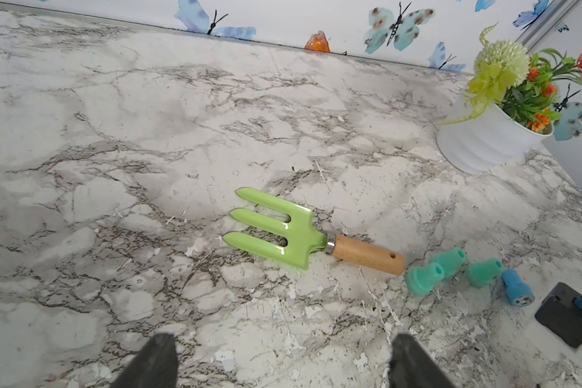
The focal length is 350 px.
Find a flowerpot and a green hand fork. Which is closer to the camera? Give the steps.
Flowerpot: at (485, 141), depth ≈ 50.0 cm
Green hand fork: at (306, 240), depth ≈ 36.0 cm
Comparison: 36.0 < 50.0
Closer to the camera: green hand fork
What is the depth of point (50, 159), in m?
0.32
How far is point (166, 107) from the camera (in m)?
0.41
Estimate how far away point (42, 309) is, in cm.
25.1
